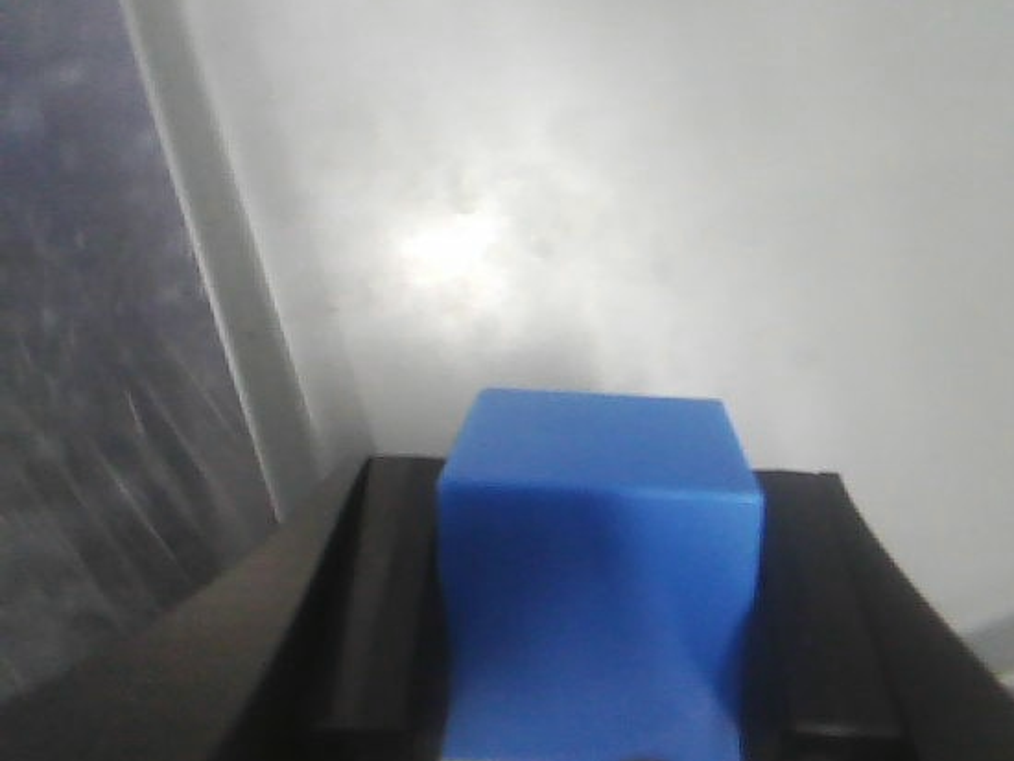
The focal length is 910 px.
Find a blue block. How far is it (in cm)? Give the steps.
Position in the image: (600, 515)
Opposite edges: (442, 573), (753, 590)
Span in the image = sqrt((753 - 442)^2 + (590 - 573)^2) = 311 px
Physical span: about 3.3 cm
Distance = focal length * physical span / span in the image = 910 * 3.3 / 311 = 9.7 cm
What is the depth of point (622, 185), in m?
0.23
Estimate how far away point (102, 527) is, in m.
0.21
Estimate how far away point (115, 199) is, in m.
0.22
